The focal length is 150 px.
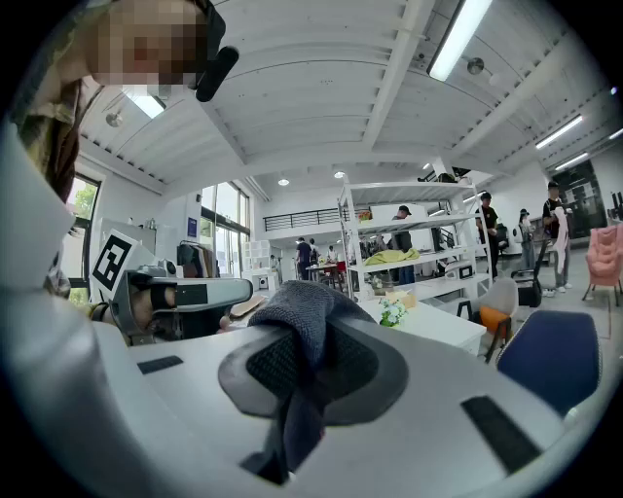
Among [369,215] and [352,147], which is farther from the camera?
[352,147]

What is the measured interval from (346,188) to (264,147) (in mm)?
1512

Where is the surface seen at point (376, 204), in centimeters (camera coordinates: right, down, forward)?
(86.9, -57.6, 195.7)

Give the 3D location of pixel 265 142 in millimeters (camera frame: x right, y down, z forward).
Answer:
(-730, -1516, 1846)

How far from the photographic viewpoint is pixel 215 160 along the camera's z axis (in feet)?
6.63

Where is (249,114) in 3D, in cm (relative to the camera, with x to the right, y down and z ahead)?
(-79.1, -159.2, 134.2)

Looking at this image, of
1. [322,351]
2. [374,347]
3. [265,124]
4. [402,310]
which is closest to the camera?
[374,347]

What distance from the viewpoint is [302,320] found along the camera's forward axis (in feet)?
0.28

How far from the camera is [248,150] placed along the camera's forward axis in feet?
6.32

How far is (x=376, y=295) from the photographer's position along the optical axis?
5.032 feet

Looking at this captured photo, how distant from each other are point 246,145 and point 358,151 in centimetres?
168.8

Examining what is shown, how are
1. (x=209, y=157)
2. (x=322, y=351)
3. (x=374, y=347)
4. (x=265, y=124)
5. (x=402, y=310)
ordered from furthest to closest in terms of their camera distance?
(x=209, y=157), (x=265, y=124), (x=402, y=310), (x=322, y=351), (x=374, y=347)

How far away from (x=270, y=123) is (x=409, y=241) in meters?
2.80

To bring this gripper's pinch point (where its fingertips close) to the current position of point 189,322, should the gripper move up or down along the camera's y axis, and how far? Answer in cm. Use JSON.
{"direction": "down", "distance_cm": 3.1}

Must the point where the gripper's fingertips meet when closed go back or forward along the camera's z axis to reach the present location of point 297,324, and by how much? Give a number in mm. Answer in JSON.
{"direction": "back", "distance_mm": 24}

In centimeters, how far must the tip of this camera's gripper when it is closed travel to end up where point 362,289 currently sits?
130.6

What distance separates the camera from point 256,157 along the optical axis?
2008 mm

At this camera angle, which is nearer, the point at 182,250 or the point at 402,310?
the point at 402,310

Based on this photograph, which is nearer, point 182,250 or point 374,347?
point 374,347

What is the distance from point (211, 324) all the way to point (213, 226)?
5.08m

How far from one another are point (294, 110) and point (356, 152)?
107.7 centimetres

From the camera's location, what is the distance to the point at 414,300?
812mm

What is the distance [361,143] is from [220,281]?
102.33 inches

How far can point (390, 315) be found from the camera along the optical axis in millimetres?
548

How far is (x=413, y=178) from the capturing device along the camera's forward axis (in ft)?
13.46

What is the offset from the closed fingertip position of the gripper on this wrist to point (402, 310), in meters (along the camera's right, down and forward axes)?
(0.390, 0.234, 0.450)

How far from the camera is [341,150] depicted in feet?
6.51
